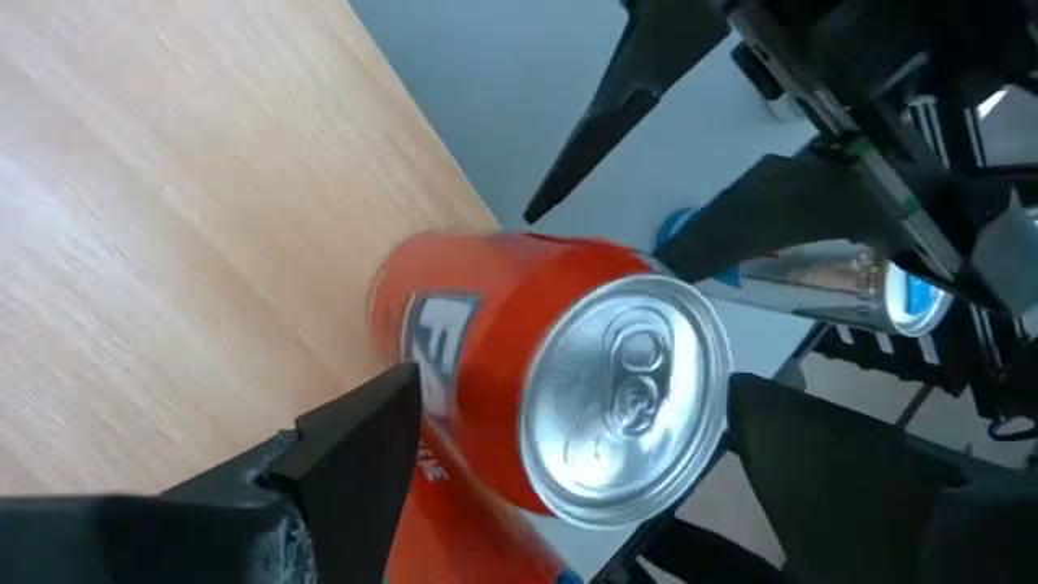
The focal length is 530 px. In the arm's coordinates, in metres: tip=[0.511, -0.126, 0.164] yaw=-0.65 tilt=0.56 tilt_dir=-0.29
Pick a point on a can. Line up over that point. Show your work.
Can: at (542, 323)
Spot straight below the gripper: (571, 388)
Offset right in the picture ~ -0.009 m
Offset up in the picture ~ 0.016 m
Picture right, in the arm's axes = (cos(yaw), sin(yaw)) = (cos(-0.65), sin(-0.65)) = (0.796, -0.605)
Picture up, in the arm's axes = (-sin(yaw), cos(yaw)) = (0.605, 0.796)
Move = offset right * picture right + offset up * picture up = -0.009 * (0.796, -0.605) + 0.016 * (0.605, 0.796) = (0.003, 0.018) m
Goal = tip + move = (0.511, -0.126) + (0.003, 0.018) = (0.514, -0.108) m
Length of the move = sqrt(0.003**2 + 0.018**2) = 0.018 m
Already lined up (within 0.02 m)? 0.018 < 0.02, so yes
